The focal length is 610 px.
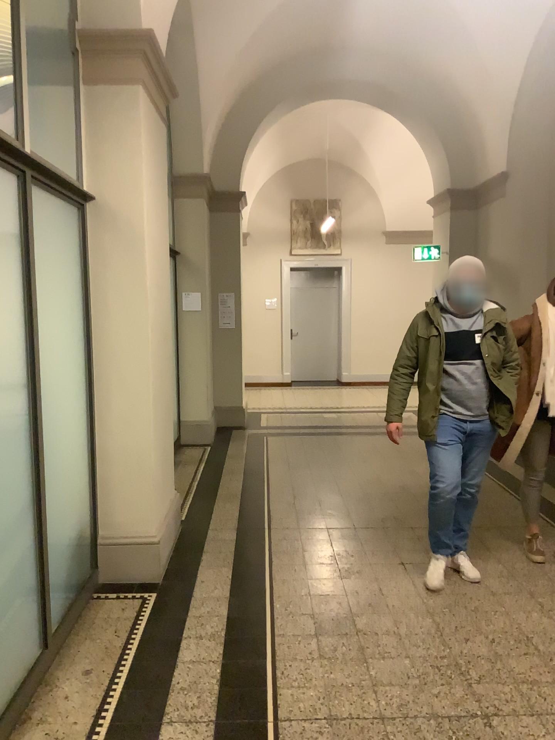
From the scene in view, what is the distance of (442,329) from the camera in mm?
3418

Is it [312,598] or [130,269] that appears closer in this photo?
[312,598]

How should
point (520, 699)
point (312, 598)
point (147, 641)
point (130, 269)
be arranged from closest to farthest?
point (520, 699) → point (147, 641) → point (312, 598) → point (130, 269)

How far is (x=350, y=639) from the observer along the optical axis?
9.55 ft

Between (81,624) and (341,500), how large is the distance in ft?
7.98

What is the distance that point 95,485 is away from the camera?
140 inches

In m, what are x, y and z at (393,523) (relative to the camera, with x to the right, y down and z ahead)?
(0.84, 1.17, 4.44)

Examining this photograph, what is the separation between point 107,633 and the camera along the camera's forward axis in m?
2.95

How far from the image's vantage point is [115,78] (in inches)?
132

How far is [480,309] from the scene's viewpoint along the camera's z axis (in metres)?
3.46

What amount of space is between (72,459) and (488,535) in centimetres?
281

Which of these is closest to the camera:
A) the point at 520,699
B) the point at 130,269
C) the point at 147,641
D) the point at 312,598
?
the point at 520,699

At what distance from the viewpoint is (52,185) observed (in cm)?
267

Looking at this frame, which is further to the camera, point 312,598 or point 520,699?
point 312,598

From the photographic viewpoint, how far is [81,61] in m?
3.30

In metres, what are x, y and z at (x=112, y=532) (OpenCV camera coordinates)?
(-0.95, 0.99, 3.56)

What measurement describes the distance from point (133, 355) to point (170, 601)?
54.0 inches

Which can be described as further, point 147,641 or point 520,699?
point 147,641

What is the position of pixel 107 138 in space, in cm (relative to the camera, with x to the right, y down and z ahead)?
(-93, -123, 338)

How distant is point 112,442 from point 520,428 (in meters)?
2.30

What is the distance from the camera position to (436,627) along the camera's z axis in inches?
119

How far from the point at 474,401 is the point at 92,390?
212 centimetres

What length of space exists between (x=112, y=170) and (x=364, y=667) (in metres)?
2.82
